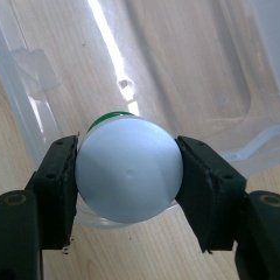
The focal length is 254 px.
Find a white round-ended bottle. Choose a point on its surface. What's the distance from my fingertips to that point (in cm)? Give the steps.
Where the fingertips would meet: at (124, 159), depth ≈ 11.2 cm
White round-ended bottle: at (128, 169), depth ≈ 8.8 cm
Ahead = object depth - fingertip depth = 8.8 - 11.2 = -2.4 cm
Right of the fingertips ≈ 0.0 cm
Down from the fingertips ≈ 0.2 cm
Distance = sqrt(ahead^2 + right^2 + down^2) = sqrt((-2.4)^2 + 0.0^2 + 0.2^2) = 2.4 cm
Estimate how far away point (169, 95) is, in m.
0.225
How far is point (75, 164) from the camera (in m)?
0.092
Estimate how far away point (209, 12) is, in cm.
22.4
